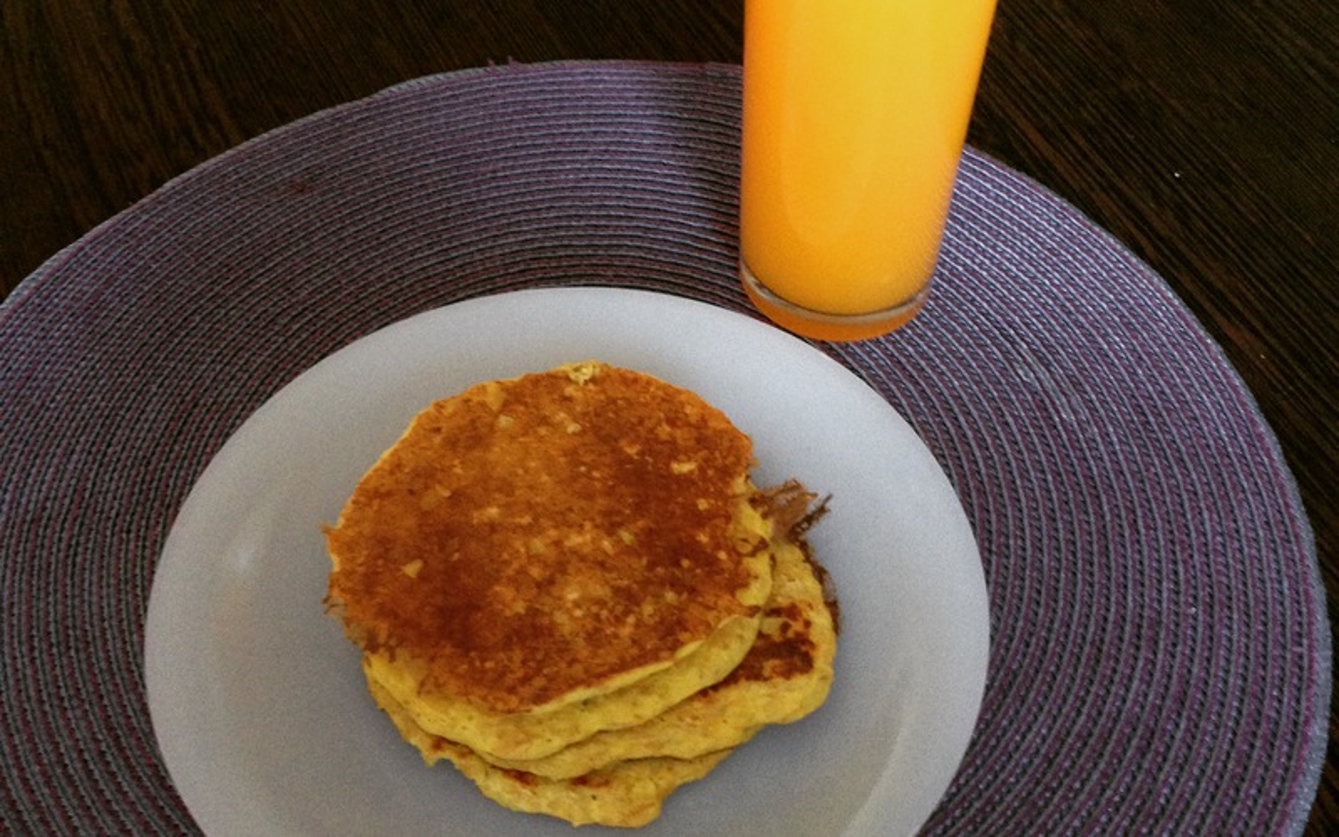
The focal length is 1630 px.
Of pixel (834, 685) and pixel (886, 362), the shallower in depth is pixel (834, 685).
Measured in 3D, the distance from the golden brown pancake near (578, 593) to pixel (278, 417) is 10 centimeters.
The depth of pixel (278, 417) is 42 centimeters.
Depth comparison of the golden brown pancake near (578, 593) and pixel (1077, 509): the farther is pixel (1077, 509).
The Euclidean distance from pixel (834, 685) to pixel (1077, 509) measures 10 centimeters.
